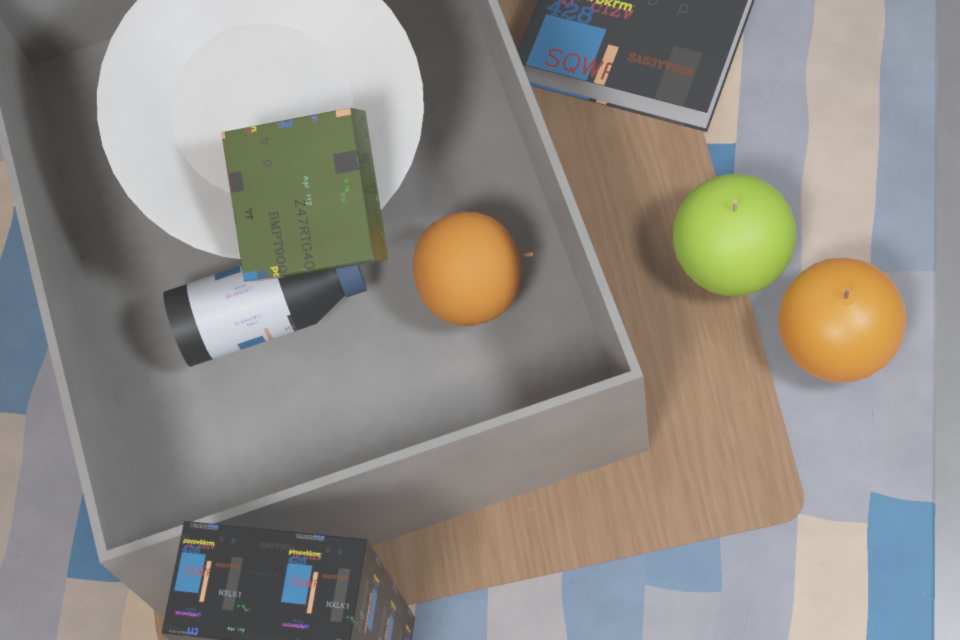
Question: what is distance of the box @ (304,195) to the camera
A rough figure will do.
Answer: approximately 100 cm

Question: what is distance of pixel (42,23) to the camera
A rough figure will do.
Answer: approximately 117 cm

Question: what is distance of the bottle @ (251,309) to the camera
A rough figure will do.
Answer: approximately 107 cm

